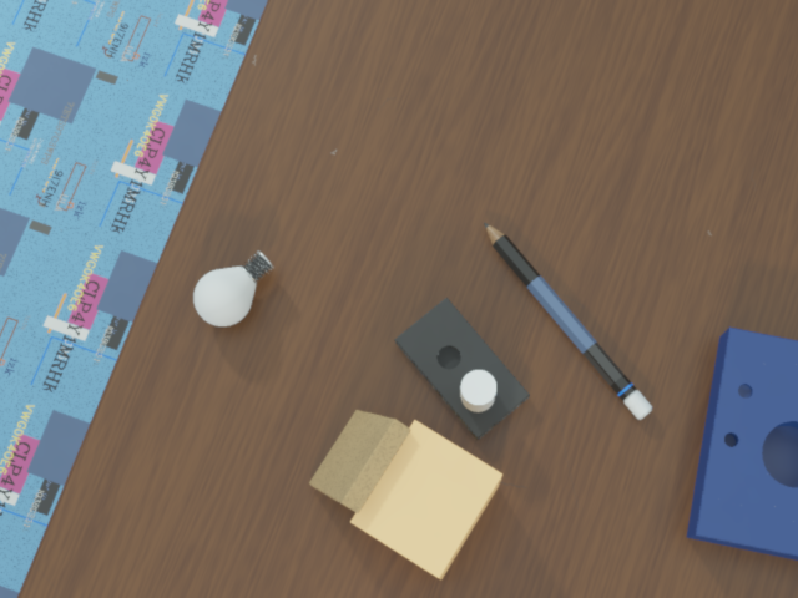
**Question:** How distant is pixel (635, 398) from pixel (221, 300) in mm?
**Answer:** ~200 millimeters.

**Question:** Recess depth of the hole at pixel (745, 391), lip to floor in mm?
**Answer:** ~3 millimeters.

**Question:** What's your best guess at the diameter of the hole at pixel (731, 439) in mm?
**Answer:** ~7 millimeters.

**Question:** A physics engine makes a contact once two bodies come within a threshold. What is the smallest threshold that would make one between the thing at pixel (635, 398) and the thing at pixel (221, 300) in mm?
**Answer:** ~104 millimeters.

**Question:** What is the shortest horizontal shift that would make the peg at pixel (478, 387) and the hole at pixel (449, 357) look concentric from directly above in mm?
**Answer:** ~23 millimeters.

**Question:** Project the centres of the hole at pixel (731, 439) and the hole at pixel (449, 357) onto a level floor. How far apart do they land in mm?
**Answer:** ~136 millimeters.

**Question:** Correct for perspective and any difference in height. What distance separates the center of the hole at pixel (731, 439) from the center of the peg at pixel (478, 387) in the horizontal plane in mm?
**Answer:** ~118 millimeters.

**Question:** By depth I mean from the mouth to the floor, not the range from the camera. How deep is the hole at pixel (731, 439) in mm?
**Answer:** ~7 millimeters.

